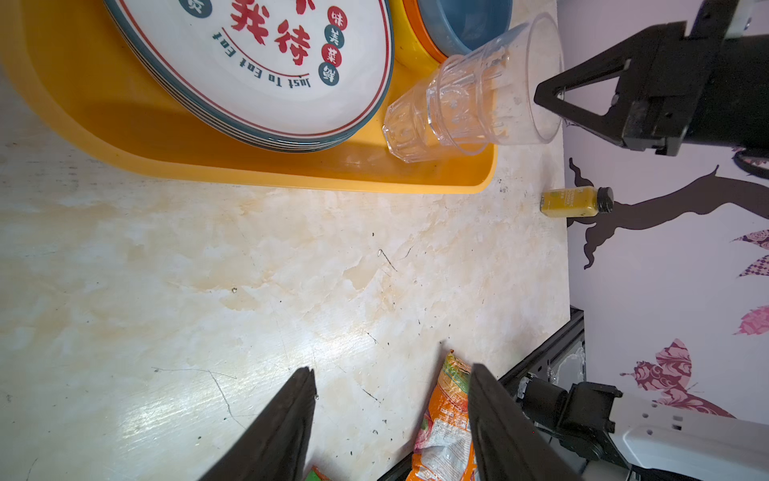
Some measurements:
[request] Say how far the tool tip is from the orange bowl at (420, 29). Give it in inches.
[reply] 10.4 in
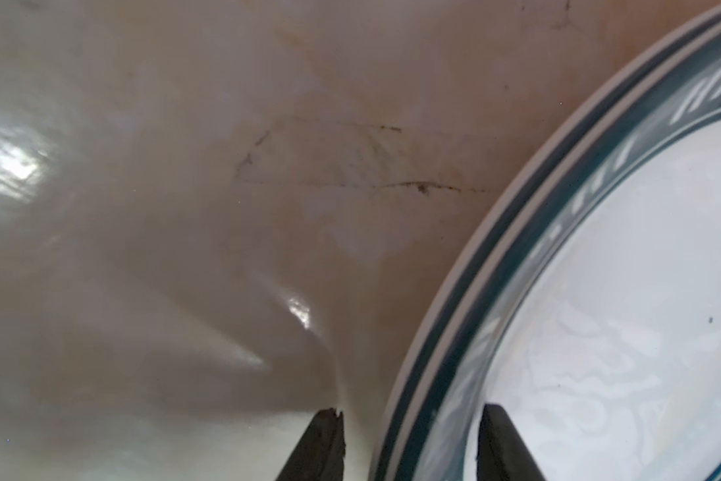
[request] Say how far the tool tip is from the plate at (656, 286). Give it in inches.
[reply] 3.2 in
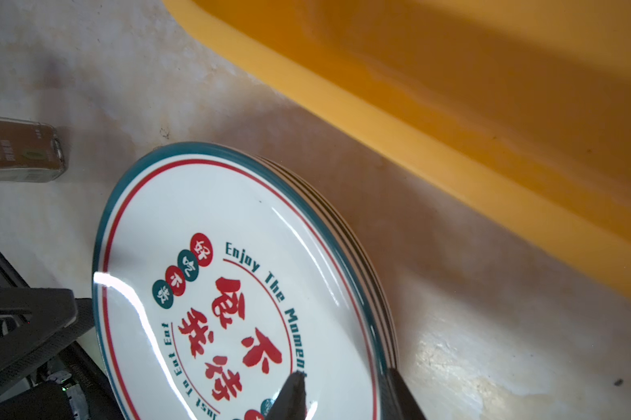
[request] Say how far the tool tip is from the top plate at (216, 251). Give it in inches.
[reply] 3.7 in
